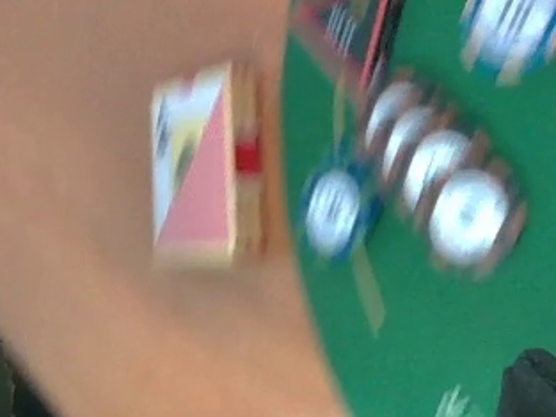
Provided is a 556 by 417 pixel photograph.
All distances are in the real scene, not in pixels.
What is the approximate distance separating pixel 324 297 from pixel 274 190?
0.193 feet

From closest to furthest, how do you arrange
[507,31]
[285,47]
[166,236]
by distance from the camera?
[507,31], [285,47], [166,236]

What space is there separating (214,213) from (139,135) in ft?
0.345

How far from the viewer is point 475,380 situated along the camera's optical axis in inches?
10.65

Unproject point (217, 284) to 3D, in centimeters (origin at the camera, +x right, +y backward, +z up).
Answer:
(-3.2, -37.1, -3.9)

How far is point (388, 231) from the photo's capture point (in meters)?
0.297

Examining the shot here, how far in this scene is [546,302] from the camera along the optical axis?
253 millimetres

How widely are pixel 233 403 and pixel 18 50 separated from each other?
0.335 meters

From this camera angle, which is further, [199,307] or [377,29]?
[199,307]

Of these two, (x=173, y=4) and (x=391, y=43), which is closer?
(x=391, y=43)

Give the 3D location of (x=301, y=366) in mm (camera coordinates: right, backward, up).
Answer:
(10, -331, -72)

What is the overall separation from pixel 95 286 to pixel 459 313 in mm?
255

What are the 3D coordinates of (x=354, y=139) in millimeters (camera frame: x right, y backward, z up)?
(33, -306, 31)

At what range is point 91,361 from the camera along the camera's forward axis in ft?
1.467

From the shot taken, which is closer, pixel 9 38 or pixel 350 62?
pixel 350 62

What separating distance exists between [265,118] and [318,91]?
3.7 cm

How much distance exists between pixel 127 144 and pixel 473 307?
24.3 cm

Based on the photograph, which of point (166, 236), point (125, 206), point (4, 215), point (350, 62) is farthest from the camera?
point (4, 215)

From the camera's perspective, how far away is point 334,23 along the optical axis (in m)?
0.305

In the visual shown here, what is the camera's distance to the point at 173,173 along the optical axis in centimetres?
36.6

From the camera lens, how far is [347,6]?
0.984ft

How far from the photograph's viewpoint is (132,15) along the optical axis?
1.409 feet

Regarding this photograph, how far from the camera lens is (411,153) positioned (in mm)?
278
